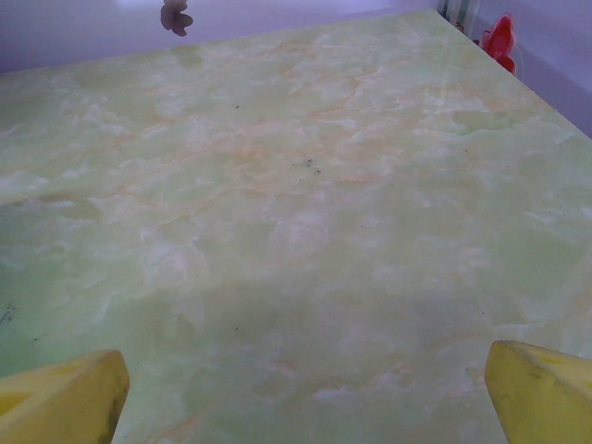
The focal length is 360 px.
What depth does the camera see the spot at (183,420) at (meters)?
roughly 0.144 meters

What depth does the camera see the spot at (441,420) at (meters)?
roughly 0.138 meters

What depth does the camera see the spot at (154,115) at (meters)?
roughly 0.291 meters

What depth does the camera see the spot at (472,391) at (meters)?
roughly 0.144 meters

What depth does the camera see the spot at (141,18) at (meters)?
roughly 0.370 meters

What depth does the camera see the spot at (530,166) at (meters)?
roughly 0.225 meters

